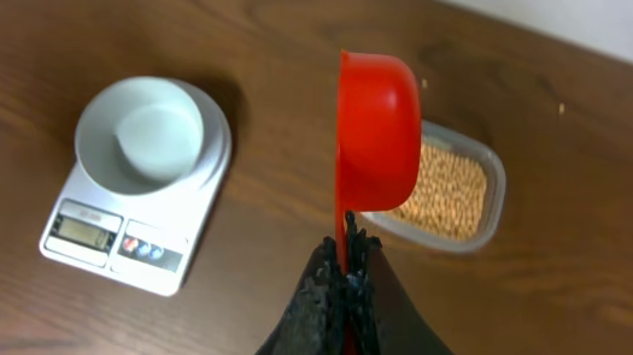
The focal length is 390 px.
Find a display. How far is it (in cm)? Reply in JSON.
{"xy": [80, 232], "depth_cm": 41.2}
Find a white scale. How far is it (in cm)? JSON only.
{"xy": [125, 236], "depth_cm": 41.4}
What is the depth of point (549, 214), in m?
0.488
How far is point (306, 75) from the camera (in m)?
0.502
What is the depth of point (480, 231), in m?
0.402
